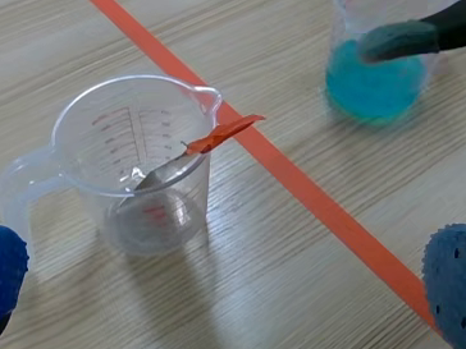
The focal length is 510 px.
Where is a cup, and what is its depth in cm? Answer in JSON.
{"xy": [128, 124], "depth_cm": 33.4}
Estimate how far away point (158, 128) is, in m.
0.339
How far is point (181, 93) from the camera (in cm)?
30.6
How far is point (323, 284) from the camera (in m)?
0.318
